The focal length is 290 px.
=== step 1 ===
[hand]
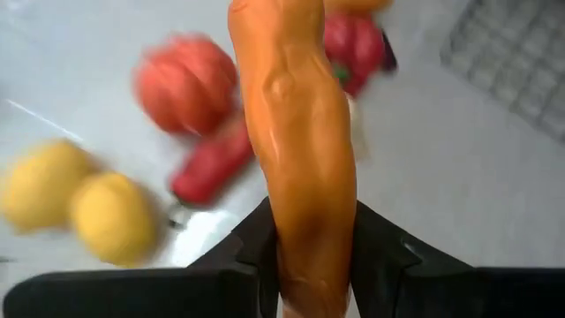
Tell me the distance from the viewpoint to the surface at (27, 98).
approximately 258 millimetres
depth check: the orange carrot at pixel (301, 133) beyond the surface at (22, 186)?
no
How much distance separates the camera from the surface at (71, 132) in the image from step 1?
approximately 252 millimetres
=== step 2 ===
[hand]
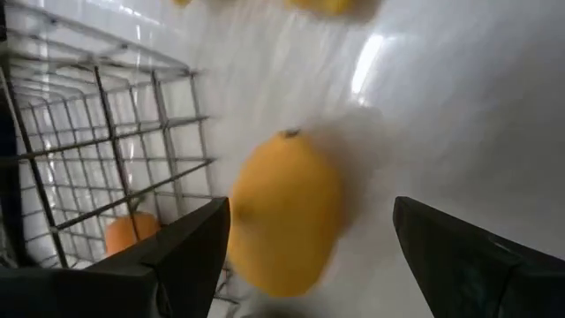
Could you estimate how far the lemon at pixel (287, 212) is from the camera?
approximately 118 millimetres
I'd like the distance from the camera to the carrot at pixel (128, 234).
approximately 176 millimetres
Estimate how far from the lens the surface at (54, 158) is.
approximately 278 millimetres
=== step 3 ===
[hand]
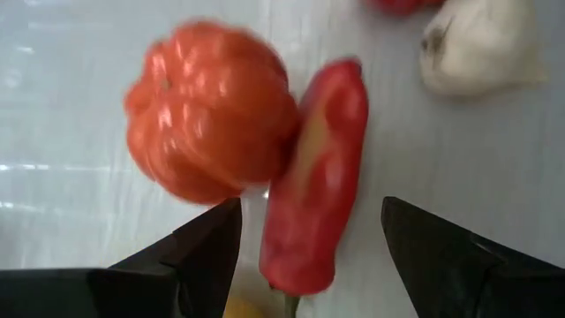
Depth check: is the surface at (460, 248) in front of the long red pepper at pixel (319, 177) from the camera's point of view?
yes
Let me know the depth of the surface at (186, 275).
approximately 62 millimetres
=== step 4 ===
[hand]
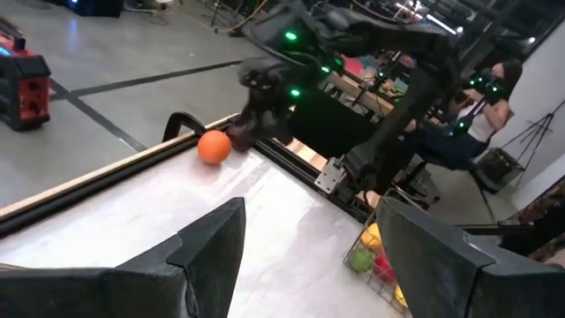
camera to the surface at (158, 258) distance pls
approximately 62 millimetres
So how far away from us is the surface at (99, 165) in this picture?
approximately 1547 millimetres
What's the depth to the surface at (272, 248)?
approximately 542 millimetres
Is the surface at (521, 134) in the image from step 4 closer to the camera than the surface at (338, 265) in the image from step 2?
no
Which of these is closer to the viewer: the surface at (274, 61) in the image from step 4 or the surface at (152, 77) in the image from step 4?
the surface at (274, 61) in the image from step 4
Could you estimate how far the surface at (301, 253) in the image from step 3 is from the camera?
approximately 126 millimetres
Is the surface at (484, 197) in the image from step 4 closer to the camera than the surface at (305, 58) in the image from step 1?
no
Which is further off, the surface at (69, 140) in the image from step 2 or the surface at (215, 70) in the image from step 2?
the surface at (69, 140) in the image from step 2
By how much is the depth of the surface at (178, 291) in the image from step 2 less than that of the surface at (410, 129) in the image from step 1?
213 millimetres
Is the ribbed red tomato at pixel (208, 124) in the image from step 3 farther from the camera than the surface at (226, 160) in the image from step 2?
no
